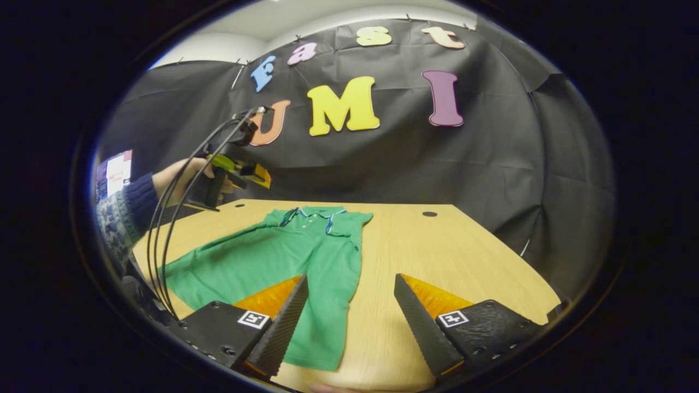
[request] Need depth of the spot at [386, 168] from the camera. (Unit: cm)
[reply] Its depth is about 71.6 centimeters.
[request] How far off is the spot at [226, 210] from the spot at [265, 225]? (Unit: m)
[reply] Somewhere around 0.366 meters.
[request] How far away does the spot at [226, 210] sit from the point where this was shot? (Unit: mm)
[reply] Its depth is about 664 millimeters.
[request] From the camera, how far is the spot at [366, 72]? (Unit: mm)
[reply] The depth is 605 millimeters.
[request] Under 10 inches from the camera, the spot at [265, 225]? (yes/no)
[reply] no
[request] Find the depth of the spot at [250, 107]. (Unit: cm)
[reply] 85.0 centimeters.
